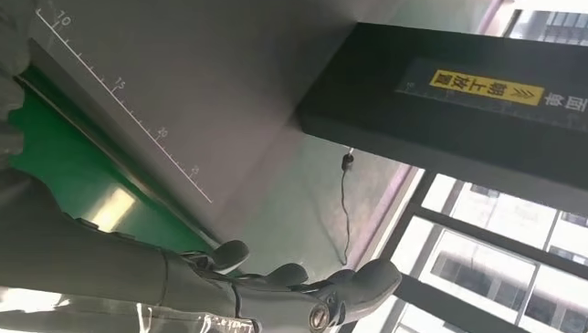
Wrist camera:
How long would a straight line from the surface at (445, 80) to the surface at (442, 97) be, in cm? 2.1 cm
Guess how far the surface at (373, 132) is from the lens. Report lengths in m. 0.373 m
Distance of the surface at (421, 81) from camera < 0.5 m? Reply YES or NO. YES
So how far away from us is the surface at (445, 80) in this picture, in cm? 37.2 cm
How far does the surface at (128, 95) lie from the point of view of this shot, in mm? 264 mm
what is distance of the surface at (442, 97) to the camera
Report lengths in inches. 14.3 in
